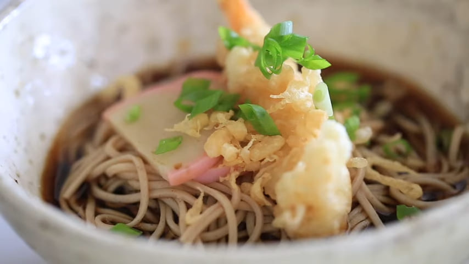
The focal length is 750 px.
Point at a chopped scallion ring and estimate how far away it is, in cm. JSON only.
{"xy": [259, 119], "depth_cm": 24.0}
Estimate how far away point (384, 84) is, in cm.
32.8
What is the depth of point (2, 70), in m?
0.265
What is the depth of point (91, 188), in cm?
27.2
